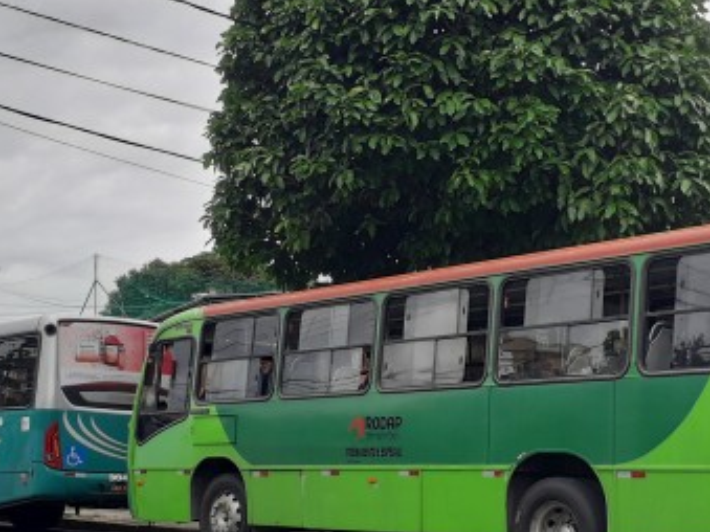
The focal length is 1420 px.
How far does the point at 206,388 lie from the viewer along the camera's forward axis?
16129mm

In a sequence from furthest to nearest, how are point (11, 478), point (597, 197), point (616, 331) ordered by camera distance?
1. point (11, 478)
2. point (597, 197)
3. point (616, 331)

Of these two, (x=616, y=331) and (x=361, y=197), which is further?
(x=361, y=197)

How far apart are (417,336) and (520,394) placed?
1599 mm

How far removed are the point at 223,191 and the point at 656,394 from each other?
791cm

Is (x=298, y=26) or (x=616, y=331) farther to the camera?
(x=298, y=26)

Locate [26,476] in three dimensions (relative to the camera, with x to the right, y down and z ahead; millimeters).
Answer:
(-4260, 2728, 18397)

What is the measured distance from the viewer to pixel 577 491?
38.1 ft

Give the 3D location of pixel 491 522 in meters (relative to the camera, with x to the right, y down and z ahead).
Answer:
(1.20, 2.26, 12.44)

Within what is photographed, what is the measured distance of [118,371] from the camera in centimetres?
1928

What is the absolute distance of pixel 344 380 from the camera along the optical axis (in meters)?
14.3

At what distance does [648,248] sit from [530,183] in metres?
3.89

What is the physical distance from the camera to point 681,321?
11.1 meters

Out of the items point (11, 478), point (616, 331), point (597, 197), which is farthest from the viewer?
point (11, 478)

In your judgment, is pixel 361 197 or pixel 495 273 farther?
pixel 361 197

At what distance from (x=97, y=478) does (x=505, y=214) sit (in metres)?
6.78

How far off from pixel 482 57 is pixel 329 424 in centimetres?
423

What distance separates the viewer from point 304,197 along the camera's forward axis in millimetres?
16320

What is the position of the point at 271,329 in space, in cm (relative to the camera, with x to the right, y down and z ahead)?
(-91, 69, 1533)

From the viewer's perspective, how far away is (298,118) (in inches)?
630

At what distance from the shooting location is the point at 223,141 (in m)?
17.5

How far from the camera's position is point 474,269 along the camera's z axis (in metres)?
13.0

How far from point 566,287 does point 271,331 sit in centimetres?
422
